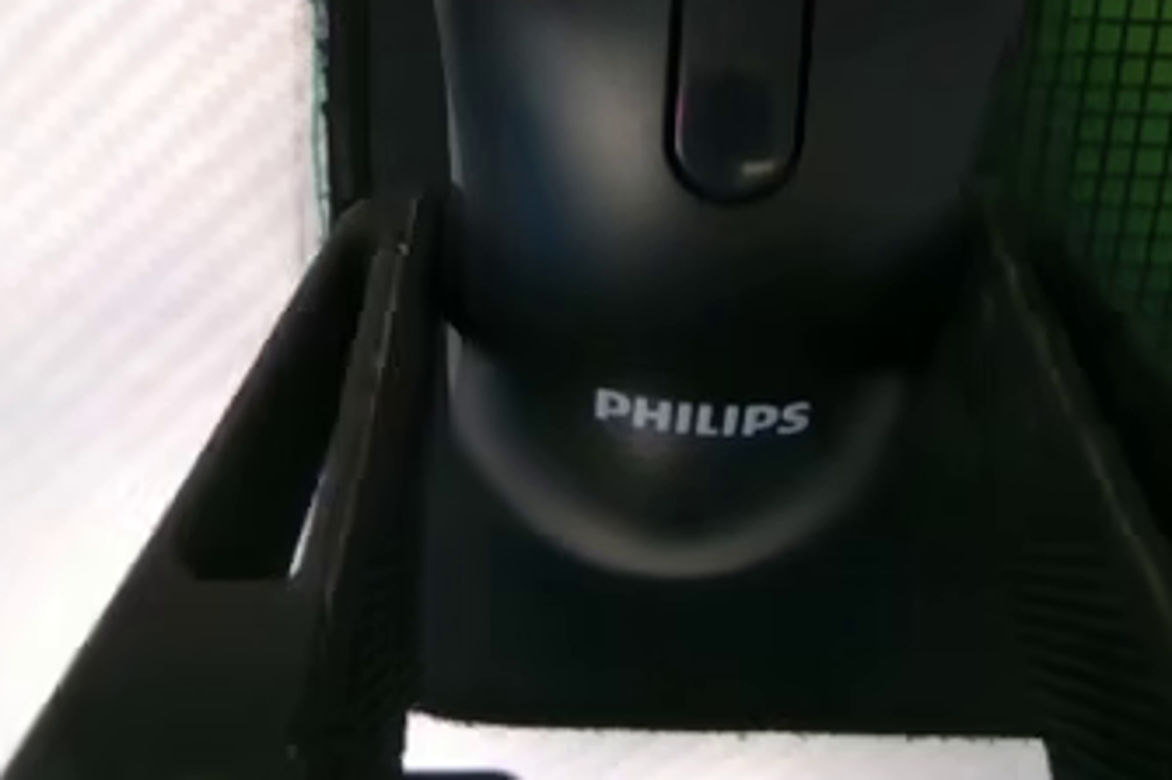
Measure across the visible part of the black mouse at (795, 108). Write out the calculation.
True span ≈ 4.9 cm
Edge pixels: (449, 108), (988, 108)
Span in pixels = 988 - 449 = 539 px
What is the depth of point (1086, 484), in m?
0.09
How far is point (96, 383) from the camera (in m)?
0.15
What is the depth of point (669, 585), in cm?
15.6
